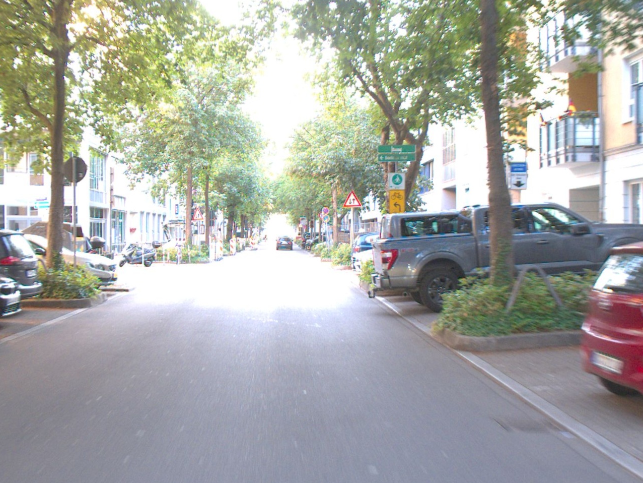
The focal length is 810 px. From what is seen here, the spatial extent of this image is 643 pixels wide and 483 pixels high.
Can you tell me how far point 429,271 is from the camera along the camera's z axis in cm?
1654

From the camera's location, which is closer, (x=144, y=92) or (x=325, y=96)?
(x=144, y=92)

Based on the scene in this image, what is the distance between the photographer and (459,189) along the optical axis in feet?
135

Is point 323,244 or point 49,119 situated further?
point 323,244

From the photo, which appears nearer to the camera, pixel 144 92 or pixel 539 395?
pixel 539 395

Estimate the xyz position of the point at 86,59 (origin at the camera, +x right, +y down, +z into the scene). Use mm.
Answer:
(-5274, -3897, 18075)

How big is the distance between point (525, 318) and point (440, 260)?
5163 millimetres

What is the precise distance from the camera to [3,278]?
1384 cm

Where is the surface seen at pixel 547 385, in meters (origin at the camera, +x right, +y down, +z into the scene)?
(2.29, 1.39, 8.33)

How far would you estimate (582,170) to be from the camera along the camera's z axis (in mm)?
24657

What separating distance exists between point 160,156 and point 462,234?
30138 millimetres

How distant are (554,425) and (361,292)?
48.7 ft

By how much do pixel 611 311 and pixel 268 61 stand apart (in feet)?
62.5

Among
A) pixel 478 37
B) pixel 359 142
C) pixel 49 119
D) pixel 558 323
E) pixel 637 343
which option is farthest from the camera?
pixel 359 142

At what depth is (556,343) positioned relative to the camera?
1086 cm

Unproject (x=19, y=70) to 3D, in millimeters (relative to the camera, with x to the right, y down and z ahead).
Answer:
(-7256, -3912, 19284)

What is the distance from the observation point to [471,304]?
454 inches

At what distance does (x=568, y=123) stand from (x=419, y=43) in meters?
10.2

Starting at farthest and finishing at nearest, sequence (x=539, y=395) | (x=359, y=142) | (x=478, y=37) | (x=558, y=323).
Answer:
1. (x=359, y=142)
2. (x=478, y=37)
3. (x=558, y=323)
4. (x=539, y=395)

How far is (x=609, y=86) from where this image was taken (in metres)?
22.7

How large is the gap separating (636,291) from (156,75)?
1845 cm

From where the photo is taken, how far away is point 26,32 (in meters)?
15.6

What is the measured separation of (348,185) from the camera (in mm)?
35481
